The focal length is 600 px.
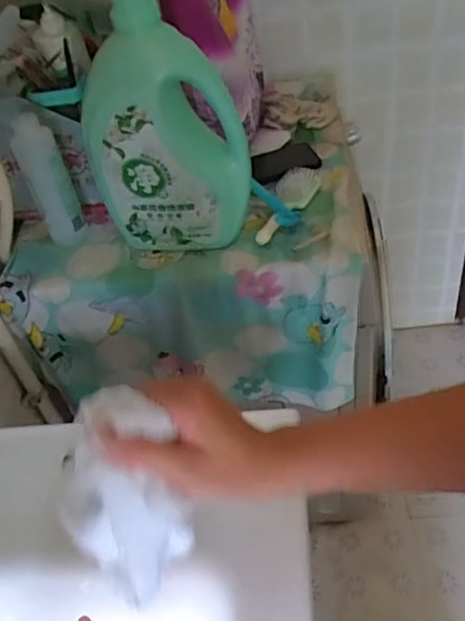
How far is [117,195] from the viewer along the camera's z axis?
0.860 meters

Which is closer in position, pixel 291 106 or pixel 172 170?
pixel 172 170

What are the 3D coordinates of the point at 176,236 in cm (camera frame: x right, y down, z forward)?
(-8.4, -11.1, 88.9)

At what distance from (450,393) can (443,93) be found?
3.454 ft

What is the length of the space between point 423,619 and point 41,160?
119.9cm

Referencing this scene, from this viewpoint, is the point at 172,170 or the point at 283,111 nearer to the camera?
the point at 172,170

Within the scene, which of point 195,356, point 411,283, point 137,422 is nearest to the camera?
point 137,422

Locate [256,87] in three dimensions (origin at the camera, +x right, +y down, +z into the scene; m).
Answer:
(0.045, -0.414, 1.096)

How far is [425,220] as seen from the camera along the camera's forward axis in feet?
5.138

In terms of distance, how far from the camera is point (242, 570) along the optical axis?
1.923ft

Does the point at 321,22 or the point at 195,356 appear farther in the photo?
the point at 321,22

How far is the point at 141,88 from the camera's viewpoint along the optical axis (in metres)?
0.751

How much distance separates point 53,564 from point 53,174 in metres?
0.559

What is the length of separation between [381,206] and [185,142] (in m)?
0.854

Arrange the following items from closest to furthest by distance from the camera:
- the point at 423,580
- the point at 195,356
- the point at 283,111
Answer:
the point at 195,356
the point at 283,111
the point at 423,580

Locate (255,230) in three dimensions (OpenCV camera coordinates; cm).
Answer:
(3.7, -12.4, 92.3)

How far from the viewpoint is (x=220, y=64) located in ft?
3.318

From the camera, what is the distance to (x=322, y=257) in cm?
85.8

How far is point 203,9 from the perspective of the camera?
96.3 centimetres

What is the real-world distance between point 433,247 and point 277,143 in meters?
0.713

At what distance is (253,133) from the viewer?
1.093 metres

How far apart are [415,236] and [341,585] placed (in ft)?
2.926

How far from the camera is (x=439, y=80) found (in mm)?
1245
